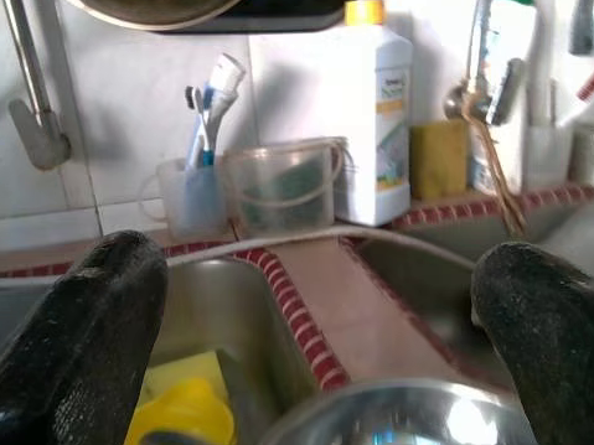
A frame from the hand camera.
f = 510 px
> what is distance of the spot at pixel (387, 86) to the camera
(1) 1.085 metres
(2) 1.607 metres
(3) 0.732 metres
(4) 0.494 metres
4
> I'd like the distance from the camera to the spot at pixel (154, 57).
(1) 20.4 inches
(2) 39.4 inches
1
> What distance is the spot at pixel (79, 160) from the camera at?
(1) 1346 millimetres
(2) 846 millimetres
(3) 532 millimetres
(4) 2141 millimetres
3
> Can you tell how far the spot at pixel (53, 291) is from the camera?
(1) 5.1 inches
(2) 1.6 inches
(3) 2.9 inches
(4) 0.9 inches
3
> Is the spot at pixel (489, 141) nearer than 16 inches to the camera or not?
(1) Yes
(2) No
2
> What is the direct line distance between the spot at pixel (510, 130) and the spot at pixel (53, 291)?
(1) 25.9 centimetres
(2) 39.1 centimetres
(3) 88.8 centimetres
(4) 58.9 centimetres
4
